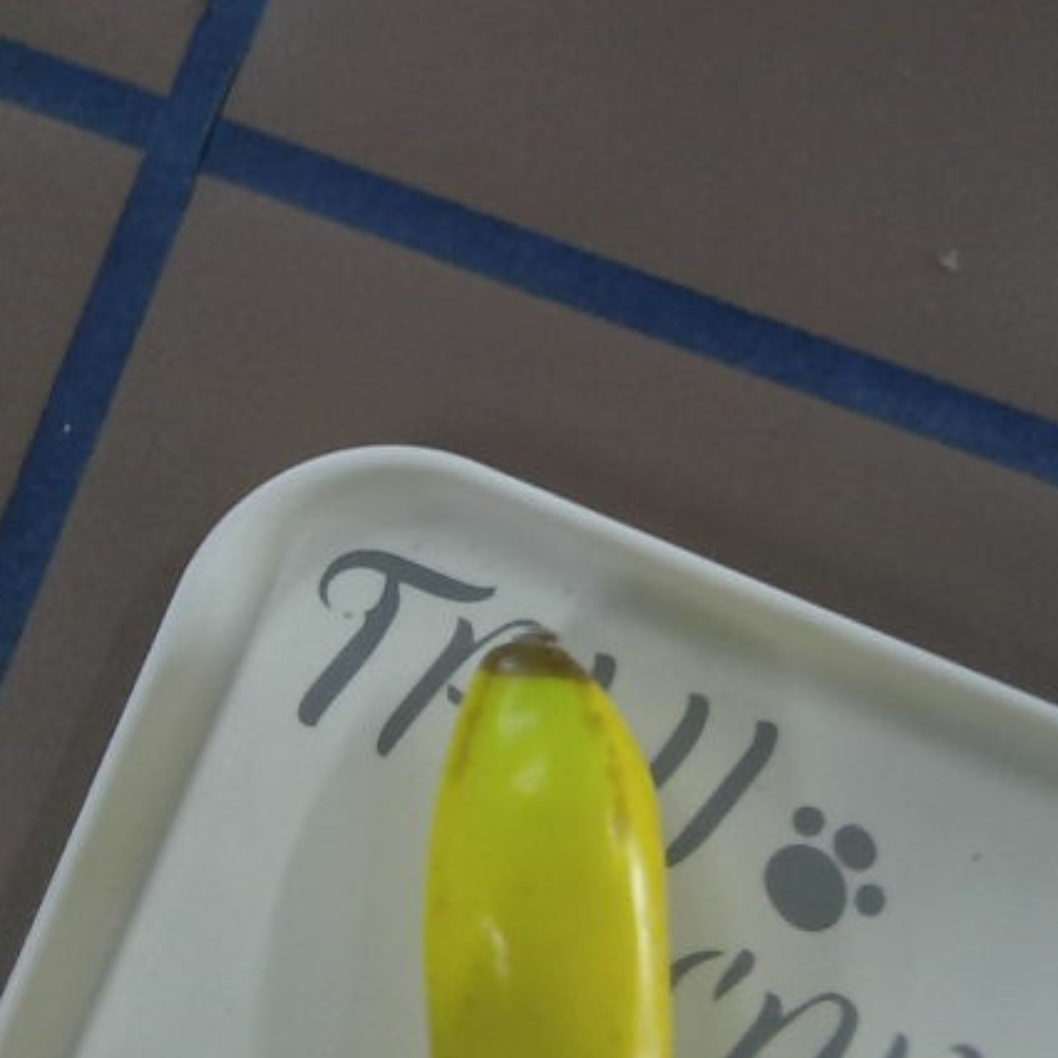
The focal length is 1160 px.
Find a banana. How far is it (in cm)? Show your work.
Position in the image: (545, 872)
Edge pixels: (428, 876), (664, 876)
Span in pixels = 664 - 428 = 236 px
Real span ≈ 3.2 cm
Distance from the camera = focal length · real span / span in pixels = 1160 · 3.2 / 236 = 15.7 cm
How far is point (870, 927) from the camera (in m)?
0.19
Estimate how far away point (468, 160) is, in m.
0.19
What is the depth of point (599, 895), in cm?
15.1
